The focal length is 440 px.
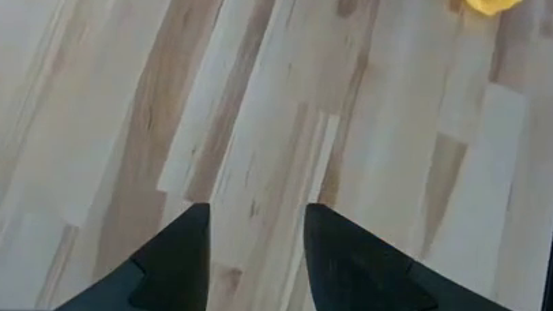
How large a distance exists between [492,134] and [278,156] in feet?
0.71

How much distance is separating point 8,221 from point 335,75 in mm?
303

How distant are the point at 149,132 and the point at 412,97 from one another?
24.6 cm

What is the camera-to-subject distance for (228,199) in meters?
0.37

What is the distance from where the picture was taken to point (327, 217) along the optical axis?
0.10m

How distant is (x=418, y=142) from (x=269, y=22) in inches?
6.97

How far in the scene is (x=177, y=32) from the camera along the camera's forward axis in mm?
378

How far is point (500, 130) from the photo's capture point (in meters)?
0.45

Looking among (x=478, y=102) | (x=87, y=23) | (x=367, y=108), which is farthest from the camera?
(x=478, y=102)

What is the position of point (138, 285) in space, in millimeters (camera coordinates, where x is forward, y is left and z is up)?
(63, 20, -19)

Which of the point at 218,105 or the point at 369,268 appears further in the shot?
the point at 218,105

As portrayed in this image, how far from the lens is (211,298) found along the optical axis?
352mm

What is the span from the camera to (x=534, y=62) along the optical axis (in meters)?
0.48

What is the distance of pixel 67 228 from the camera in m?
0.33

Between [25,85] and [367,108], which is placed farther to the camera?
[367,108]

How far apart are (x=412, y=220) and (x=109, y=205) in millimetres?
263

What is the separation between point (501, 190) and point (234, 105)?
265mm

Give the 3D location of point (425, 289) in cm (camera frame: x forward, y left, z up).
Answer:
(6.9, -2.2, -2.0)

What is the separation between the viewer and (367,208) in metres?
0.40

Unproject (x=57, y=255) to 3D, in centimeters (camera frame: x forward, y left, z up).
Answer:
(32.4, 16.9, -7.8)

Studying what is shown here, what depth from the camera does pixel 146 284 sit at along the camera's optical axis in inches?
2.50

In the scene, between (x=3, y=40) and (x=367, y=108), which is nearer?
(x=3, y=40)

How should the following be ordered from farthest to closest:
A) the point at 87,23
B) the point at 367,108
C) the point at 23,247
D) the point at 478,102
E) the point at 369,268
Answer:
the point at 478,102
the point at 367,108
the point at 87,23
the point at 23,247
the point at 369,268
